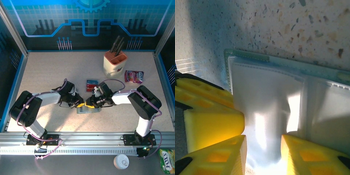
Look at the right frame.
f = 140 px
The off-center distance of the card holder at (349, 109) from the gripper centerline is 1.4 inches to the right.
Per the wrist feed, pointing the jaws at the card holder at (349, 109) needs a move up.
